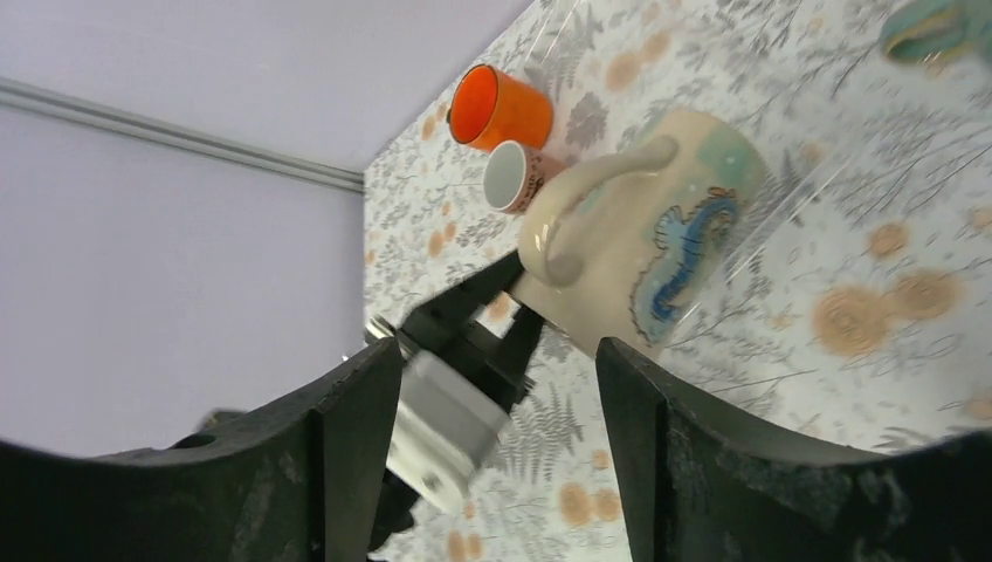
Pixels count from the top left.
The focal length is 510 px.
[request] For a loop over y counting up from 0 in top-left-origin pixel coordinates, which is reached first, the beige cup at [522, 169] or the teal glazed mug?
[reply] The teal glazed mug.
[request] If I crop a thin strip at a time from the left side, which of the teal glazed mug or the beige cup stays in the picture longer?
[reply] The teal glazed mug.
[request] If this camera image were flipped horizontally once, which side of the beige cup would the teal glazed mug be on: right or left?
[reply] Left.
